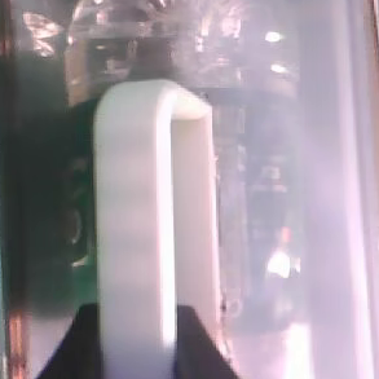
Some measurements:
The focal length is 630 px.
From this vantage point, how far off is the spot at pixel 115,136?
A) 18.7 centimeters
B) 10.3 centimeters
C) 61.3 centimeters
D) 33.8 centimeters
B
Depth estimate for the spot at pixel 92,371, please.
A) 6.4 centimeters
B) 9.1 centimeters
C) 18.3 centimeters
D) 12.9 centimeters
B
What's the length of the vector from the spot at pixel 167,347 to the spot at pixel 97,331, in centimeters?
1.2 centimeters
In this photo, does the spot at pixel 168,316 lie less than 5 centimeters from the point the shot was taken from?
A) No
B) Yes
A
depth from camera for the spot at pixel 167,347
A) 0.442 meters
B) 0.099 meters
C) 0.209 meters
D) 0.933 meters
B
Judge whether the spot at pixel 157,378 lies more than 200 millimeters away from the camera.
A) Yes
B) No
B
